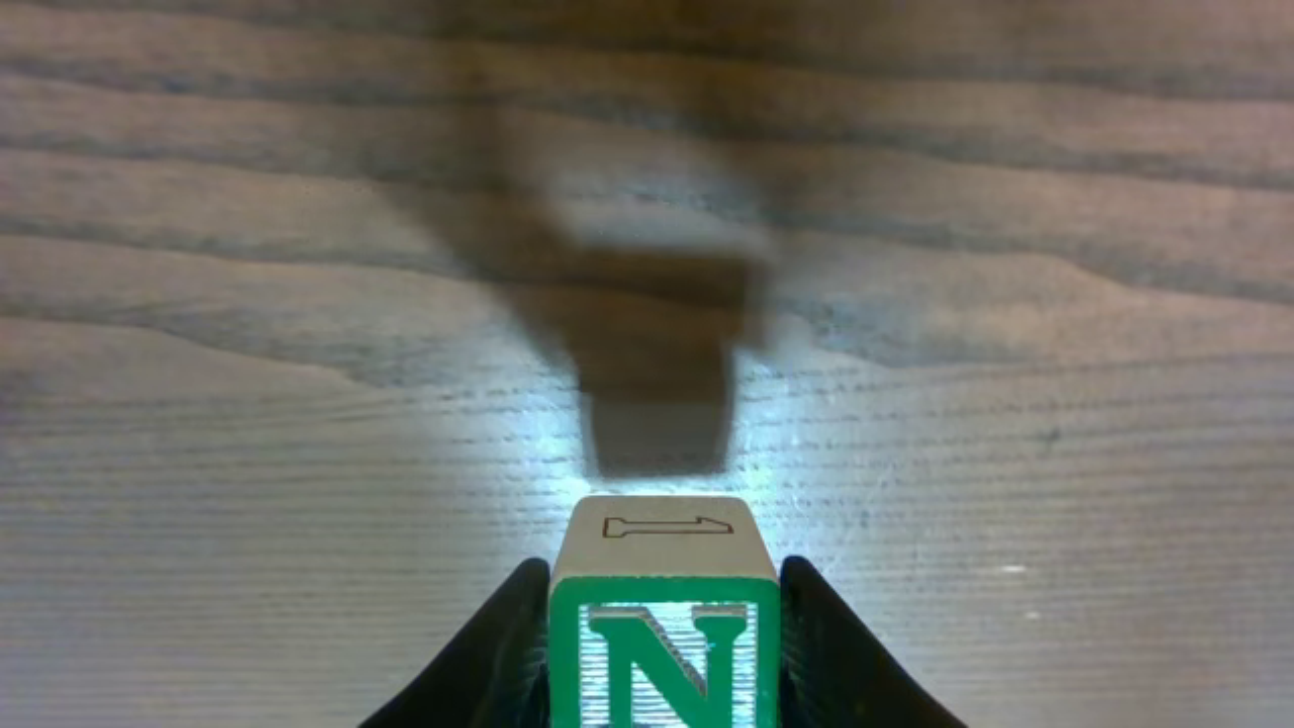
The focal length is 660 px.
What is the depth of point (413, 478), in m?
0.13
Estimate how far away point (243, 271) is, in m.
0.10
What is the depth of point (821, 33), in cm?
8.8
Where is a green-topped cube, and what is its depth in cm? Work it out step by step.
Location: (668, 597)
Opposite edges: (550, 612), (779, 612)
Size in the image = 779 - 550 = 229 px
True size ≈ 2.8 cm
Depth = focal length · true size / size in the image = 660 · 2.8 / 229 = 8.1 cm
